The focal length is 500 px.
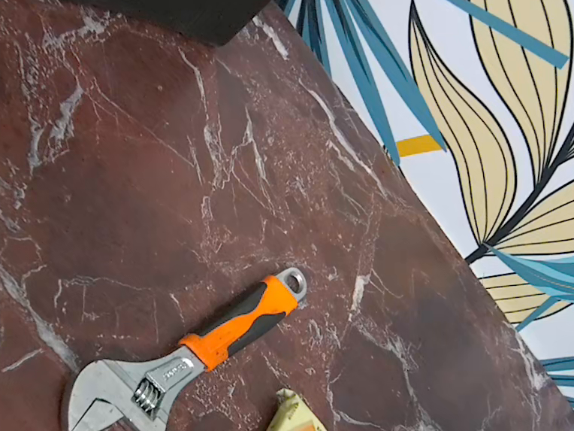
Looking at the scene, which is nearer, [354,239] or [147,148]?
[147,148]

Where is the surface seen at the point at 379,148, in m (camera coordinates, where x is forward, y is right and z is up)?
(0.538, 0.082, 0.057)

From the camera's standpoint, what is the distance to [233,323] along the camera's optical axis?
303 mm

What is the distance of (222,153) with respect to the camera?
1.215 ft

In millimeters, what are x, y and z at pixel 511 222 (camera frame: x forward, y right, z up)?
(590, 218, -12)

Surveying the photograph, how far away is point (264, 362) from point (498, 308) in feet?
1.215

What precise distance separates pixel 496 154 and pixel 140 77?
360 millimetres

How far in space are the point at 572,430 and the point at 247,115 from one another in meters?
0.524

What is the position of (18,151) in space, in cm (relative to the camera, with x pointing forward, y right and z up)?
(25.2, -14.3, 3.3)

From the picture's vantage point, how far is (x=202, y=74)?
0.384 m

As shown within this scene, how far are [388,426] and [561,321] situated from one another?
0.330 metres

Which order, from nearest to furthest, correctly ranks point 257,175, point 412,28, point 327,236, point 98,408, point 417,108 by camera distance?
point 98,408 → point 257,175 → point 327,236 → point 412,28 → point 417,108

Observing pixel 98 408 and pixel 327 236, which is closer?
pixel 98 408

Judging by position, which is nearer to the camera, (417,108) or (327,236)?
(327,236)

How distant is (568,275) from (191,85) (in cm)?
45.2

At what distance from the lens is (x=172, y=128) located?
34.2 centimetres

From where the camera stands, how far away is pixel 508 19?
48.4 centimetres

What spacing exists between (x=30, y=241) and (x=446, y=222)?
0.469 metres

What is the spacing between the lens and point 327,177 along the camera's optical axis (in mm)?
457

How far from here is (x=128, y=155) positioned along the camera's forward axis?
0.307 meters

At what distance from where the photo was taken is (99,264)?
264 millimetres

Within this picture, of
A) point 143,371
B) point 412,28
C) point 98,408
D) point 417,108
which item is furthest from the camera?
point 417,108

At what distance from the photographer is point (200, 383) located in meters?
0.287
